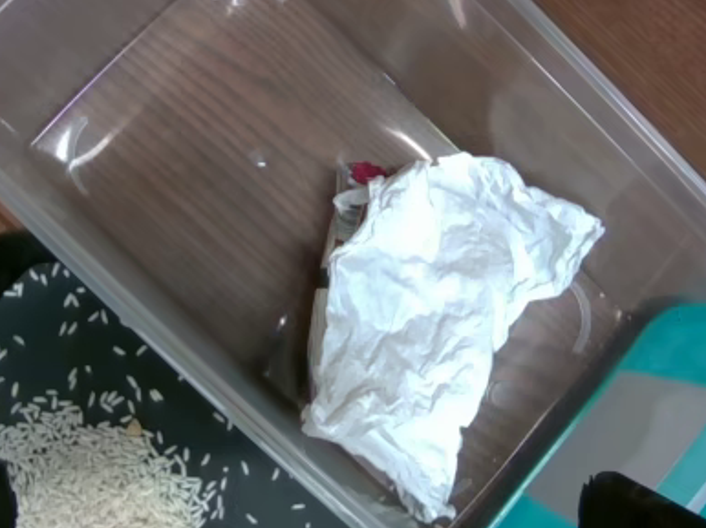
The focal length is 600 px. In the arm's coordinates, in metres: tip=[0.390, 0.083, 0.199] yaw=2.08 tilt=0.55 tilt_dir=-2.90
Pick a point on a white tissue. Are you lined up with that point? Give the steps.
White tissue: pixel (467, 247)
Spot straight below the gripper: (244, 405)
Error right in the picture ≈ 0.104 m
Error up in the picture ≈ 0.066 m
Picture right, in the arm's axes = (cos(yaw), sin(yaw)) = (cos(2.08), sin(2.08)) = (-0.487, 0.873)
Picture up, in the arm's axes = (-sin(yaw), cos(yaw)) = (-0.873, -0.487)
Move = error right × picture right + error up × picture up = 0.104 × (-0.487, 0.873) + 0.066 × (-0.873, -0.487) = (-0.108, 0.059) m
Goal = tip + move = (0.390, 0.083) + (-0.108, 0.059) = (0.282, 0.142) m
Distance to move = √((-0.108)² + 0.059²) = 0.123 m
Lined up (within 0.02 m)? 0.123 ≥ 0.02, so no
